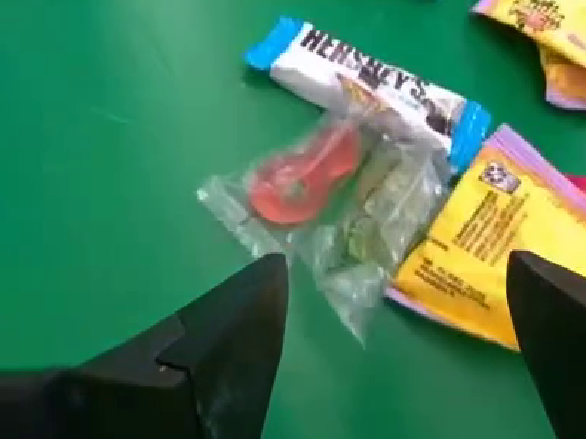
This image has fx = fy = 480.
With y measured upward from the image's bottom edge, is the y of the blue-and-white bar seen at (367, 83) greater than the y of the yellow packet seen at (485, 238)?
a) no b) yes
b) yes
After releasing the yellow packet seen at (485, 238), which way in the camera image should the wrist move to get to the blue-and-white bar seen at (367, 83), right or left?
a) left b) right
a) left
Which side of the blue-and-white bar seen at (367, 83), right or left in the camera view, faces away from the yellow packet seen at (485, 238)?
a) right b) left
b) left
